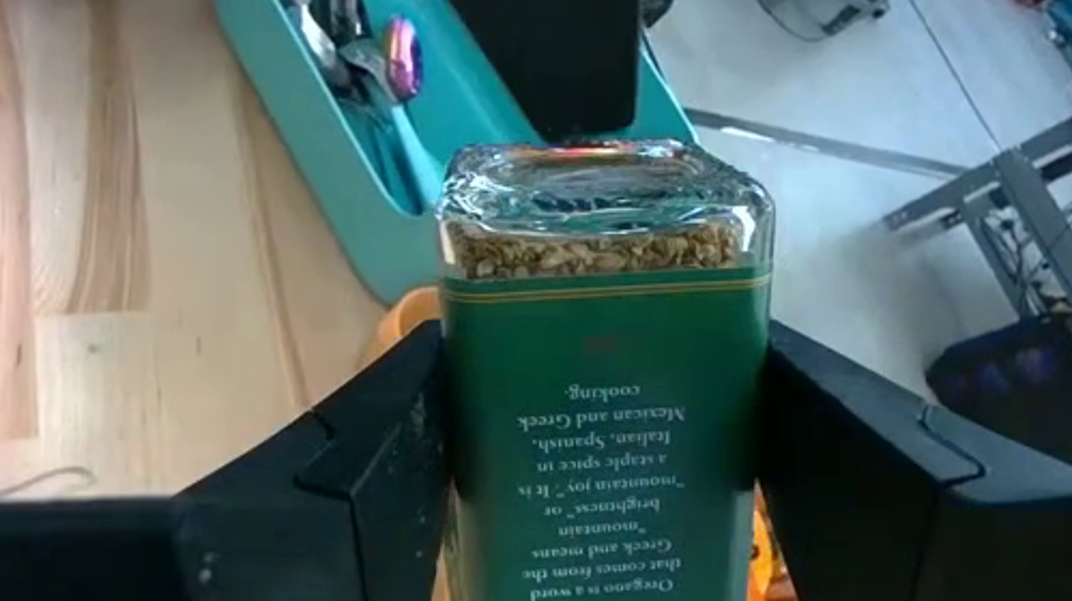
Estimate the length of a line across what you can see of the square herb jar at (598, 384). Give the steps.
Real size ≈ 3.8 cm
Edge pixels: (452, 384), (759, 384)
Size in pixels = 759 − 452 = 307 px
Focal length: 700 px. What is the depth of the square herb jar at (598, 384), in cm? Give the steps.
Distance from the camera = focal length × real size ÷ size in pixels = 700 × 3.8 ÷ 307 = 8.7 cm
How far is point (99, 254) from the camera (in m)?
0.302
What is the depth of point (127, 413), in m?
0.281
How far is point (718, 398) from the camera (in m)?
0.087
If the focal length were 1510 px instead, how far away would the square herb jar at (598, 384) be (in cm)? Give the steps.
Distance from the camera = focal length × real size ÷ size in pixels = 1510 × 3.8 ÷ 307 = 18.7 cm
